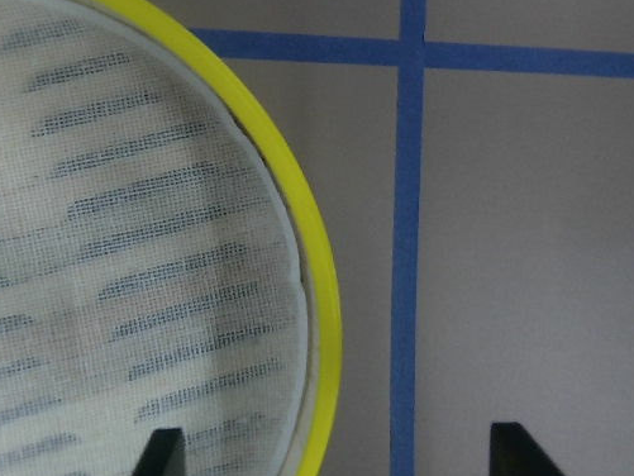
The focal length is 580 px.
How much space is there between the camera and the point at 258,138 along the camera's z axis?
6.74 inches

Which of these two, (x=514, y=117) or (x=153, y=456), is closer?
(x=153, y=456)

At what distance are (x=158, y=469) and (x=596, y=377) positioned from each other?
190 mm

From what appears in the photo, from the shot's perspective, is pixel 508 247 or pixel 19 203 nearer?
pixel 19 203

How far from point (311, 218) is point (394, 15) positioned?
9.3 cm

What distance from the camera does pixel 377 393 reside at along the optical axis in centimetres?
22.9

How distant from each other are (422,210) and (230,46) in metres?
0.094

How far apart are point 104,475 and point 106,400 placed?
0.026 meters

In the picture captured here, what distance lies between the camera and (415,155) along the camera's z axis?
22.2cm

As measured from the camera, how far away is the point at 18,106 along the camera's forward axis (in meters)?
0.179

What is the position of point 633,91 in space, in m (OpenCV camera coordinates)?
(0.124, -0.057, 0.232)

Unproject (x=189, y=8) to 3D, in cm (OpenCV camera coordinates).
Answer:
(-4.6, -8.2, 20.6)

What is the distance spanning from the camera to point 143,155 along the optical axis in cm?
18.8

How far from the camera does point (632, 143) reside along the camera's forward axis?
0.769 feet

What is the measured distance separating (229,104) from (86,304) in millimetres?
80

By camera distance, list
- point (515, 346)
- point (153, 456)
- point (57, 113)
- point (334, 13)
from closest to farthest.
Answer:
point (153, 456) → point (57, 113) → point (334, 13) → point (515, 346)

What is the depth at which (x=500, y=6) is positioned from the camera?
222mm

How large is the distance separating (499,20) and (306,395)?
0.155 metres

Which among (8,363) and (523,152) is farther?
(523,152)

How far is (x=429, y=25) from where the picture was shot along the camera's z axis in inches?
8.61

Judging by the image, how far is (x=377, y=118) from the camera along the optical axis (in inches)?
8.62

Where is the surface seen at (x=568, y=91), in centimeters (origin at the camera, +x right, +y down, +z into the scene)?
(9.7, -5.7, 22.9)

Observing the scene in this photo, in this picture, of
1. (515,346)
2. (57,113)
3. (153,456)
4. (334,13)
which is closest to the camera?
(153,456)
